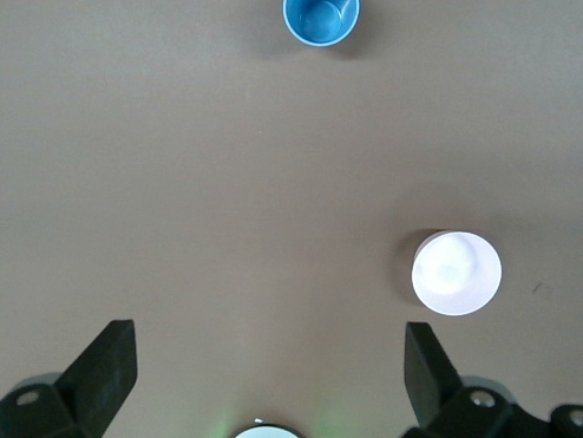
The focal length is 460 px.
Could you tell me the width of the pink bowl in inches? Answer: 4.9 inches
